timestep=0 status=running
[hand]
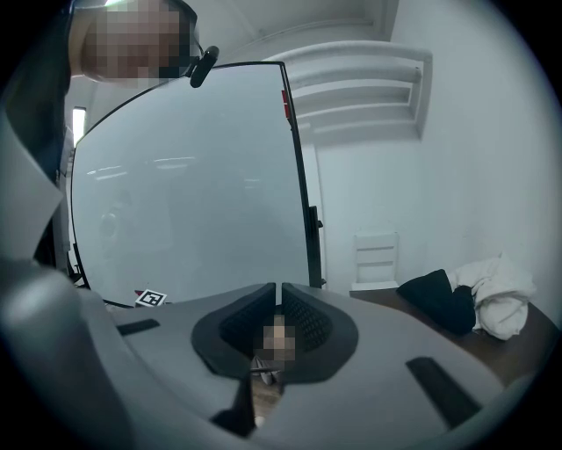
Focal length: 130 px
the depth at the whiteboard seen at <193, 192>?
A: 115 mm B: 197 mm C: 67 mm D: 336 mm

D

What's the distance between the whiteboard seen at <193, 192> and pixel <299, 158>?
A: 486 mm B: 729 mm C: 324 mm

C

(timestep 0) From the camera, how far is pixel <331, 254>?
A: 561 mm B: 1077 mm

B

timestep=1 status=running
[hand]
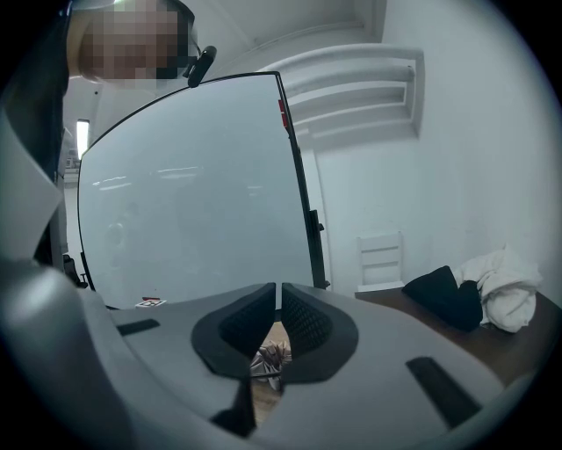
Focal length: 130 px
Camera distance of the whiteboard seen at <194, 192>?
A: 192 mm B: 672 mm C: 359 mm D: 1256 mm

C

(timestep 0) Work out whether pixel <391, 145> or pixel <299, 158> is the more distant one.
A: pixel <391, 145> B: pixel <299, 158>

A

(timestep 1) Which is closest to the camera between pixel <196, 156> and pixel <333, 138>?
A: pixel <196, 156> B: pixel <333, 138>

A

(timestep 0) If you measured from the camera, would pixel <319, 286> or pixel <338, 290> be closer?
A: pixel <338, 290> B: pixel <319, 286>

B

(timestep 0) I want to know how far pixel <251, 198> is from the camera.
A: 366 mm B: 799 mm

A

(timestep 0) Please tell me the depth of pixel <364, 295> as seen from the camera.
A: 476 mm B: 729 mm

A

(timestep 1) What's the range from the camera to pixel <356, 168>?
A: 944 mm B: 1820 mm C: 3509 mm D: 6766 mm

A

